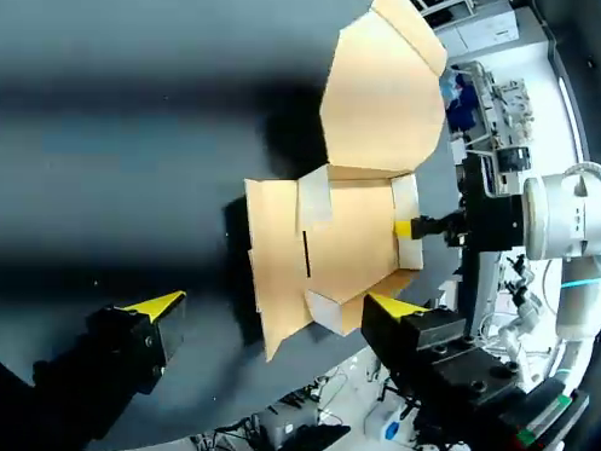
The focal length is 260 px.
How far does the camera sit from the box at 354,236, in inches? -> 11.4
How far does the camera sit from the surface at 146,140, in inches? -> 5.7
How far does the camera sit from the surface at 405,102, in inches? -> 8.7
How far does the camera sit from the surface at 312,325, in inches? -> 9.8
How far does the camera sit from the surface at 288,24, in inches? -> 9.3
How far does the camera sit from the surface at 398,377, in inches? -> 2.9
